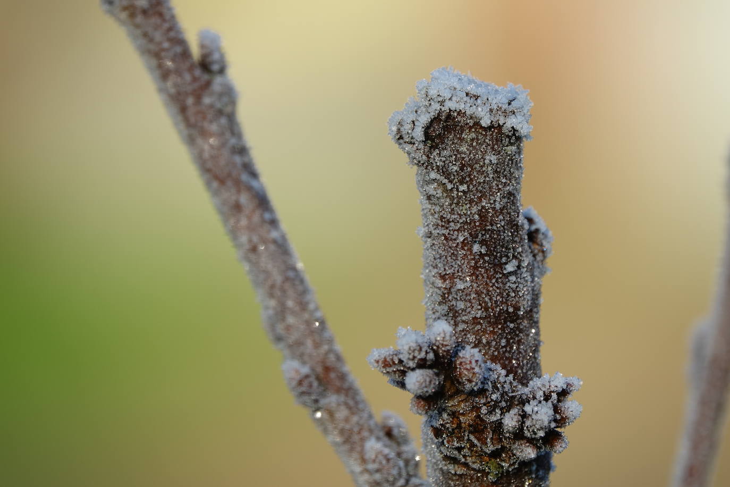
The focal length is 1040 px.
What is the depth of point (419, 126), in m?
0.12
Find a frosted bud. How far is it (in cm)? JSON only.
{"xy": [302, 383], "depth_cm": 9.8}
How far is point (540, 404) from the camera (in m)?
0.12
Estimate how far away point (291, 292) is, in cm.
9.8
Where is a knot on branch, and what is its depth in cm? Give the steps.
Position in the image: (477, 402)
Edge pixels: (372, 350), (565, 447)
Apparent size = sqrt((565 - 372)**2 + (447 - 350)**2) = 216 px
Actual size ~ 2.5 cm
Depth = focal length * actual size / apparent size = 1040 * 2.5 / 216 = 12.0 cm
